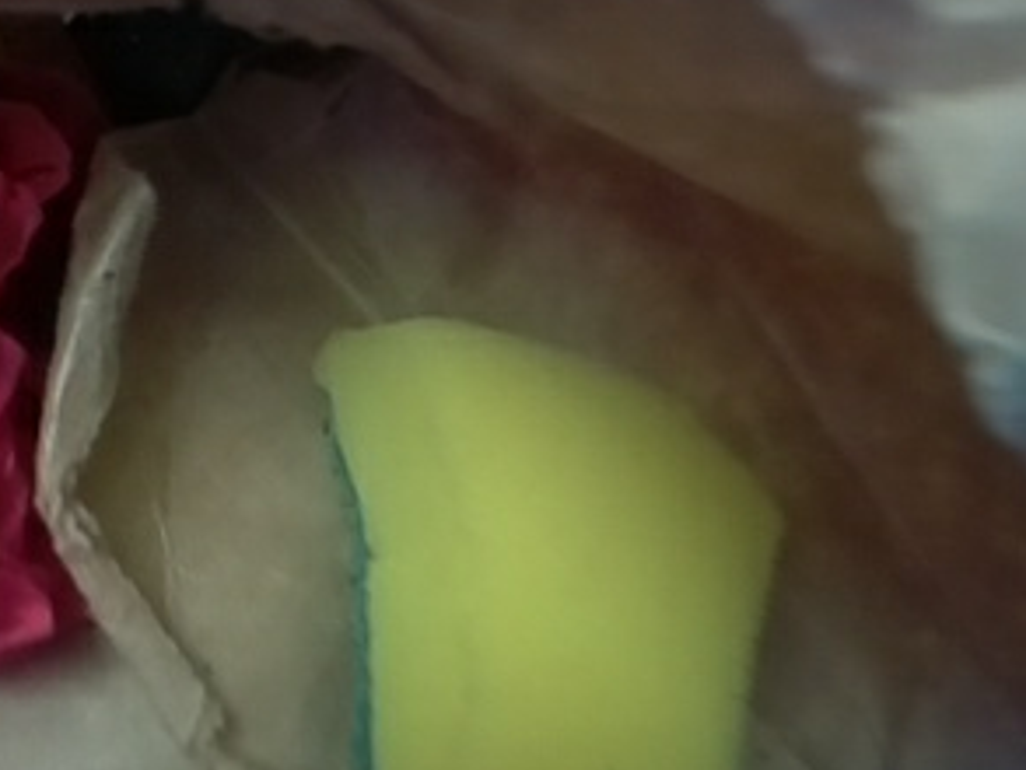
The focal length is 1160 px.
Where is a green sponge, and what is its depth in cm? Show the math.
Location: (565, 544)
Edge pixels: (362, 642), (754, 642)
Span in pixels = 754 - 362 = 392 px
True span ≈ 3.7 cm
Distance from the camera = focal length * true span / span in pixels = 1160 * 3.7 / 392 = 10.9 cm
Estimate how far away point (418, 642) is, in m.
0.106
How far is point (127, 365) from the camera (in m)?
0.121
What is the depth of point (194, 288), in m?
0.129
